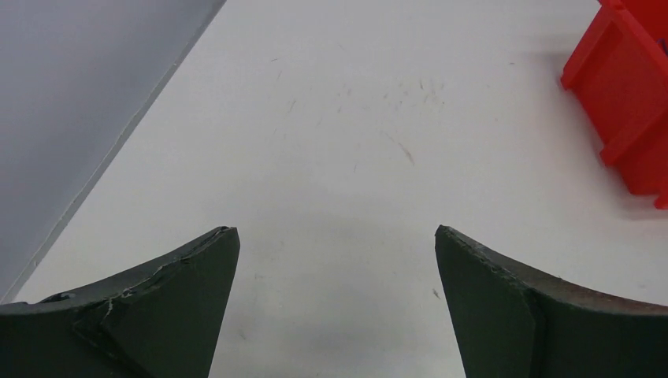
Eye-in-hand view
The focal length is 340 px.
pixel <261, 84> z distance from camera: 0.348 meters
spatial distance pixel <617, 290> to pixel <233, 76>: 0.372 meters
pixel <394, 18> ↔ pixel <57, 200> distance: 0.393 meters
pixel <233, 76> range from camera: 0.359 meters
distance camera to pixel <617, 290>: 0.216 meters
